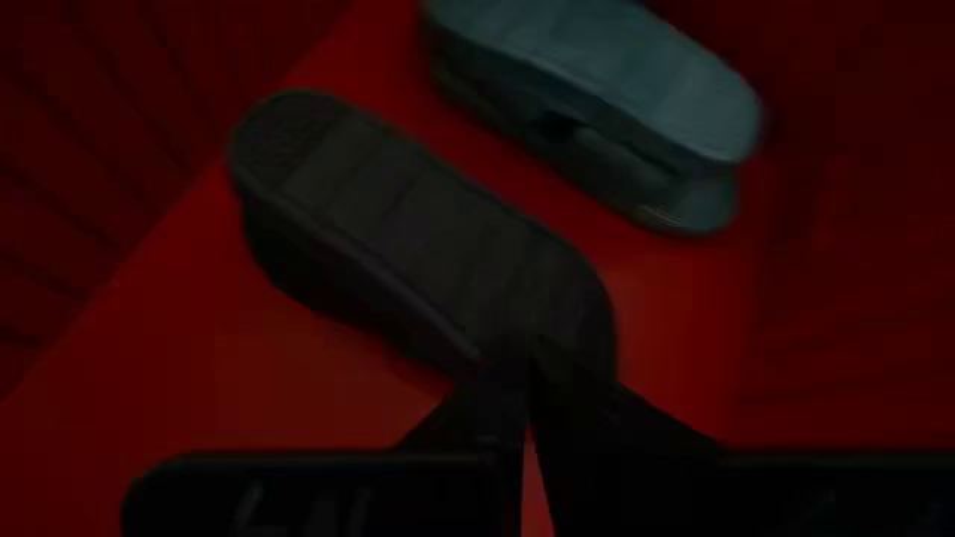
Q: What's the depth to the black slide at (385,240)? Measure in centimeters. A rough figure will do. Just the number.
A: 22
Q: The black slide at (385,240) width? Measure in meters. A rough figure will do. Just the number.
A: 0.09
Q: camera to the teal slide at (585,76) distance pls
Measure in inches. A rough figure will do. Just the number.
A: 11
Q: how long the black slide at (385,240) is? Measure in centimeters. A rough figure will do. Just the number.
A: 22
